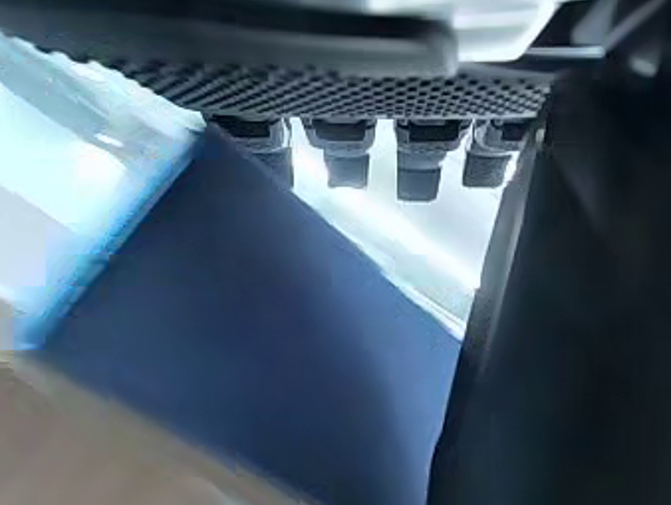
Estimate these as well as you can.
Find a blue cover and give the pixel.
(267, 336)
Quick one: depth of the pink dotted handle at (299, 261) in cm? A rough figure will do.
Not in this picture.
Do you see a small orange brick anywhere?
Nope.
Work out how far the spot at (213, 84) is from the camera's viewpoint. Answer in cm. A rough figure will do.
7 centimeters.
